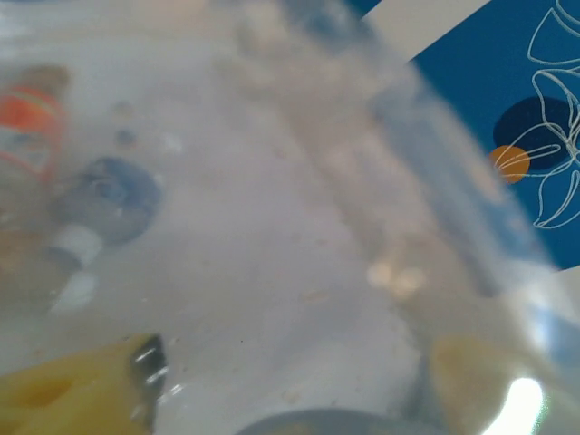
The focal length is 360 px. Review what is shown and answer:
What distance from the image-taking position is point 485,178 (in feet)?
1.90

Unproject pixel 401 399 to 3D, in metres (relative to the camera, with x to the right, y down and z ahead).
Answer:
(0.165, 0.271, 0.526)

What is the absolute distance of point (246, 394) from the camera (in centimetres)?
34.1

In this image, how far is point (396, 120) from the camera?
0.63 m

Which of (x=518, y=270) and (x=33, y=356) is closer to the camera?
(x=33, y=356)

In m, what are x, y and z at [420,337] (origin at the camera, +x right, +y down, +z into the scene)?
(0.243, 0.225, 0.662)

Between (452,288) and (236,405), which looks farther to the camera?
(452,288)

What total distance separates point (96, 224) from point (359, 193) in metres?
0.52

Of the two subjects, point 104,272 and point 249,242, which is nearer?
point 104,272

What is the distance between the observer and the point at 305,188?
59.3 cm

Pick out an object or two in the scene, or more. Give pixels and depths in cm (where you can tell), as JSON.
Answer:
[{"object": "orange-labelled bottle", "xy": [32, 122], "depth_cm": 24.4}, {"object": "clear bottle wall", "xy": [299, 255]}, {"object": "blue cap", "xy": [110, 200], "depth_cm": 26.3}]

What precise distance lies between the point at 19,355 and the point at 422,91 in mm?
618

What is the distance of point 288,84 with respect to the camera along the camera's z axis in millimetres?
711

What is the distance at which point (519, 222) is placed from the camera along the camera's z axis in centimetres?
56.8

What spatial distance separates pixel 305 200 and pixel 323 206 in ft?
0.15

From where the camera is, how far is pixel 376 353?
1.740 ft

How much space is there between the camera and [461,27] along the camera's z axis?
1.789 feet

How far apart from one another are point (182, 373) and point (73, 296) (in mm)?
123
